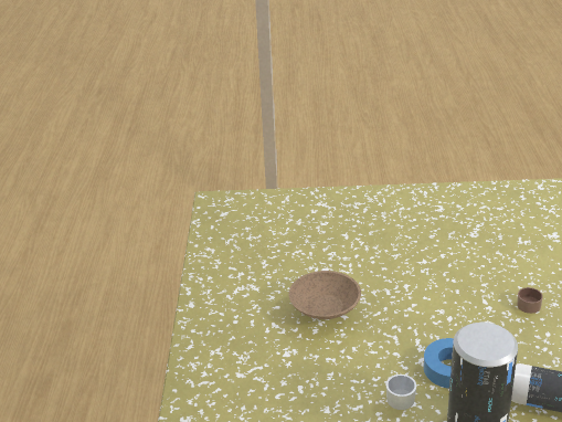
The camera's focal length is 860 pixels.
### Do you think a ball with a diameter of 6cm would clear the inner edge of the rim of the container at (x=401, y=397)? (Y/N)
N

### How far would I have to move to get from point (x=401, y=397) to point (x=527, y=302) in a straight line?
24cm

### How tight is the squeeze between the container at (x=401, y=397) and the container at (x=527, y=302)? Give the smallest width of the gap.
21cm

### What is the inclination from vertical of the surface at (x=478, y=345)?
90°

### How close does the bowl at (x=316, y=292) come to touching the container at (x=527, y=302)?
20cm

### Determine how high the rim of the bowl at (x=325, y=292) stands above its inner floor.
2cm

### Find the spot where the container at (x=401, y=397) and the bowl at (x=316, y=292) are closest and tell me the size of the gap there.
12cm

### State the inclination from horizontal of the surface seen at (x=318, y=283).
45°

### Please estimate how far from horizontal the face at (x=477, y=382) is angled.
90°

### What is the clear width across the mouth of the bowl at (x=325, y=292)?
9cm

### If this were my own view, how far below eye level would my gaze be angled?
33°

